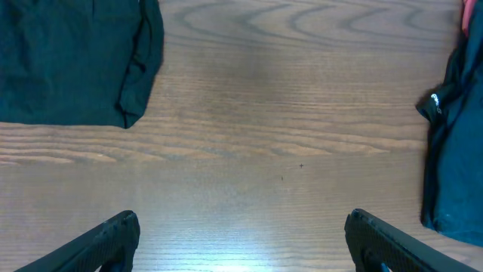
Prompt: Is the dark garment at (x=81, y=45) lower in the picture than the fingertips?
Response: no

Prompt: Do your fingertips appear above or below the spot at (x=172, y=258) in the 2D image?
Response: above

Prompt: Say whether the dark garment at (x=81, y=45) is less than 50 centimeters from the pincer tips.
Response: yes

